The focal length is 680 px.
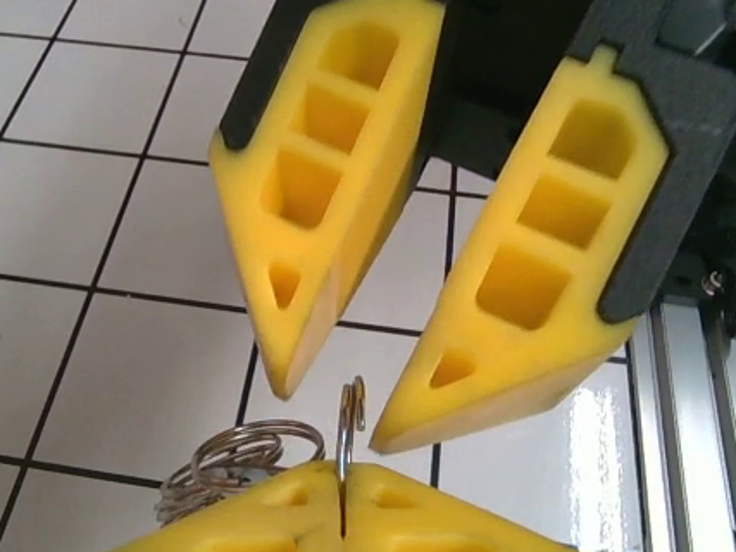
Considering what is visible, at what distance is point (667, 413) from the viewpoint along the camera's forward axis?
0.363 metres

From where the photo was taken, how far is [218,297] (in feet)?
1.253

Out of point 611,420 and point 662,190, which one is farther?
point 611,420

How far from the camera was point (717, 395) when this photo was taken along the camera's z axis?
0.376m

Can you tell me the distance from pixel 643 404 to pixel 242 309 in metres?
0.219

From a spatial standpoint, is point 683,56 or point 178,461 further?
point 178,461

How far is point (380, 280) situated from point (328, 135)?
0.930 ft

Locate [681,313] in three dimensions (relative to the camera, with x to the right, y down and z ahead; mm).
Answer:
(176, 21, 395)

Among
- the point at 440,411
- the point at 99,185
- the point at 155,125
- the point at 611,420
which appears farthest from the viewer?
the point at 155,125

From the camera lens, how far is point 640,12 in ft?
0.338

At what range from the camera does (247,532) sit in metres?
0.072

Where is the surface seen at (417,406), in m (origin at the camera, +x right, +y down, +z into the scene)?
(0.007, 0.018, 0.097)

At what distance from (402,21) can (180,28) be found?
441 millimetres

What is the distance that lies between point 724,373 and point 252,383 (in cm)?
25.2

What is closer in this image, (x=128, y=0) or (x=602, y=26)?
(x=602, y=26)

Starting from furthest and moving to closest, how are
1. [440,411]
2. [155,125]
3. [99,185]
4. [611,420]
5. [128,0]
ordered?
[128,0] > [155,125] > [99,185] > [611,420] > [440,411]

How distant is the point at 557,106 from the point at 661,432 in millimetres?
303

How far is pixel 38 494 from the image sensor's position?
1.056 feet

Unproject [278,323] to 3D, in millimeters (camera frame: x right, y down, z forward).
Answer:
(-13, 7, 100)

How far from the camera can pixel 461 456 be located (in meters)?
0.345

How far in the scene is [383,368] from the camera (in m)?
0.366

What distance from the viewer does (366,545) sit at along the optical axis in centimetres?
7.0

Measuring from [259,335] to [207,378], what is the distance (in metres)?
0.270
